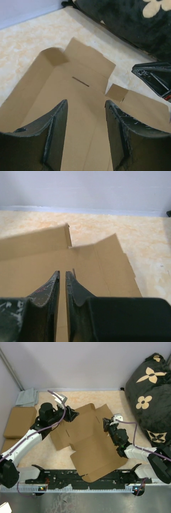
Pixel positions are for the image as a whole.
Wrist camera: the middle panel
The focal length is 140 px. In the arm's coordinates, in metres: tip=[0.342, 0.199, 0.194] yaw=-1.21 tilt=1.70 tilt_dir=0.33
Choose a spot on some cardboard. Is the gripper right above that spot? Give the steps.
Cardboard: at (22, 271)
Where the gripper would land: (78, 334)
Gap right in the picture: about -0.131 m
Gap up in the picture: about 0.149 m
Picture right, in the arm's axes = (cos(yaw), sin(yaw)) = (cos(-1.21), sin(-1.21)) = (0.353, -0.936)
Picture up, in the arm's axes = (-sin(yaw), cos(yaw)) = (0.936, 0.353)
Move = gap right * picture right + gap up * picture up = -0.131 * (0.353, -0.936) + 0.149 * (0.936, 0.353) = (0.093, 0.175) m
Target = tip + move = (0.342, 0.199) + (0.093, 0.175) = (0.435, 0.374) m
Distance to move = sqrt(0.093^2 + 0.175^2) = 0.198 m
Lined up (within 0.02 m)? 0.198 >= 0.02, so no
